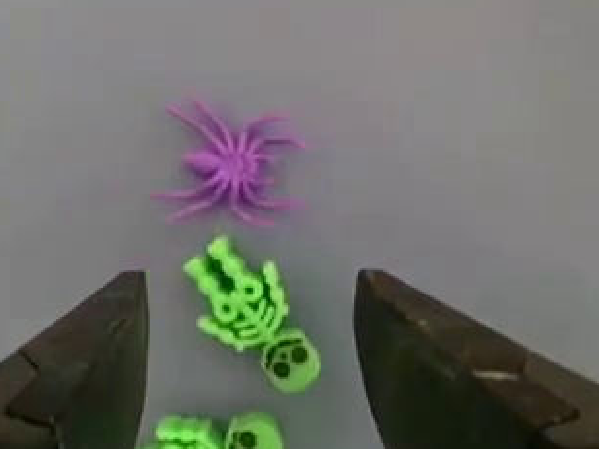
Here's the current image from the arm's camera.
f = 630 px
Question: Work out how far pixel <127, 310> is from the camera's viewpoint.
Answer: 3.4 in

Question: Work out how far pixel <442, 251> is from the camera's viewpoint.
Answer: 5.4 in

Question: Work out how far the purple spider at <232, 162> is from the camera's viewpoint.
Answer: 5.3 in

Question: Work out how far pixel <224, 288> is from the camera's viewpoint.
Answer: 5.1 in

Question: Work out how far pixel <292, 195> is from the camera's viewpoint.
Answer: 5.4 in

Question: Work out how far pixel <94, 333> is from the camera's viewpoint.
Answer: 3.0 in

